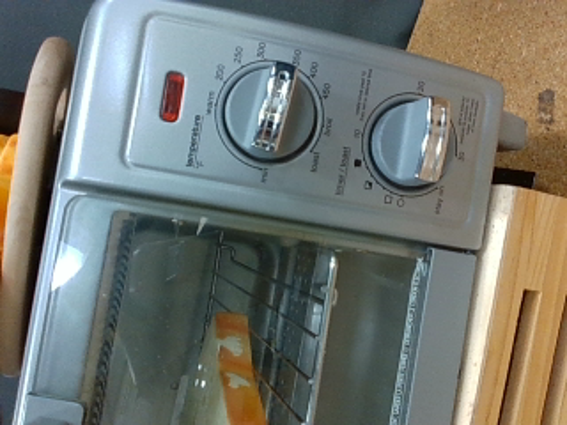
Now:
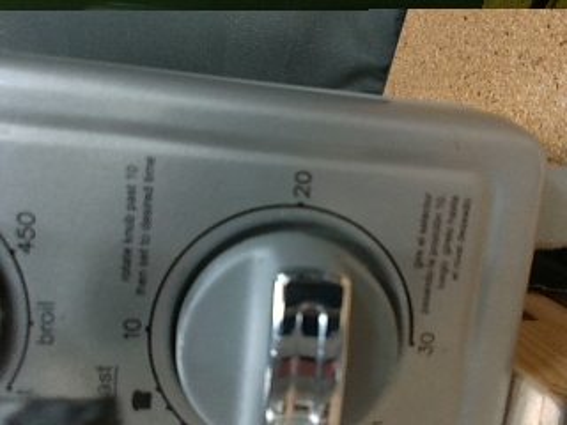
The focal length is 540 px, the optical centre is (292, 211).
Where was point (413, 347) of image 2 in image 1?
[456, 157]
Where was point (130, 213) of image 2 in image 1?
[361, 89]
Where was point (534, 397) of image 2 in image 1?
[502, 187]
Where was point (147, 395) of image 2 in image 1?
[360, 161]
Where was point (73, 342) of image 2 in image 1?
[336, 135]
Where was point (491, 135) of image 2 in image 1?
[485, 79]
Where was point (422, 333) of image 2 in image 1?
[460, 152]
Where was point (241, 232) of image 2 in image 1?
[398, 101]
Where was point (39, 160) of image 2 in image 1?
[334, 65]
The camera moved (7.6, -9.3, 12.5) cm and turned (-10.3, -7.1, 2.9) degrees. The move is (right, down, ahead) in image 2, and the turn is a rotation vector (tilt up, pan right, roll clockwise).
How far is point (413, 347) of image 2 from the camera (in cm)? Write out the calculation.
In image 1: (456, 157)
Lens distortion: small
Without the rotation = (456, 157) rotated by (10.3, 7.1, -2.9) degrees = (535, 40)
Disparity in y = 40 - 347 = -307 px
Pixels from centre = 40 - 211 = -171 px
Depth = (focal length * move down - pixels from centre * move ahead) / disparity = (540 * (-9.3) - (-171) * 12.5) / (-307) = (-5022 - (-2137.5)) / (-307) = -2884.5 / (-307) = 9.4 cm
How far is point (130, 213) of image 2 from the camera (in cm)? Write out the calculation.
In image 1: (361, 89)
Lens distortion: small
Without the rotation = (361, 89) rotated by (10.3, 7.1, -2.9) degrees = (428, -29)
Disparity in x = 428 - 130 = 298 px
Pixels from centre = 428 - 292 = 136 px
Depth = (focal length * move right - pixels from centre * move ahead) / disparity = (540 * 7.6 - 136 * 12.5) / 298 = (4104 - 1700) / 298 = 2404 / 298 = 8.1 cm
